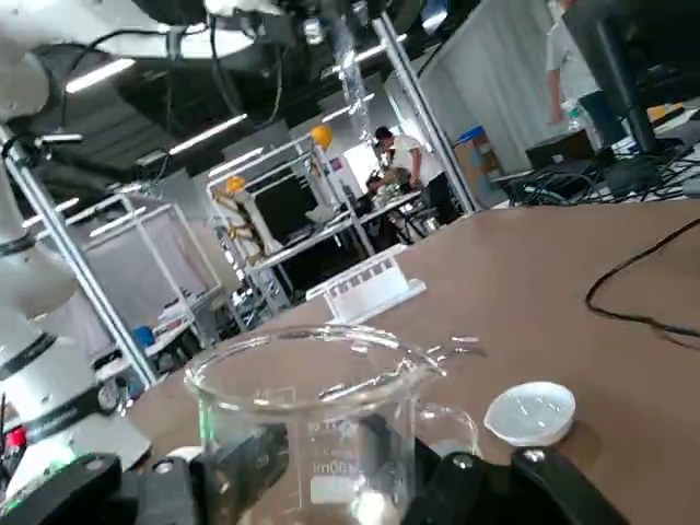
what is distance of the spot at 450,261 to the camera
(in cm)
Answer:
Approx. 94.7 cm
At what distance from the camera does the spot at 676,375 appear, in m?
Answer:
Approx. 0.319 m
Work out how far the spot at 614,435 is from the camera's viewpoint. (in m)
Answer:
Approx. 0.295 m
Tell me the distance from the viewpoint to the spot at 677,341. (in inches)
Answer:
Approx. 13.9 in
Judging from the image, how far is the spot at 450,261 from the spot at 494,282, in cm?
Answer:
Approx. 25.7 cm
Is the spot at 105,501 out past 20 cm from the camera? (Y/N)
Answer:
N
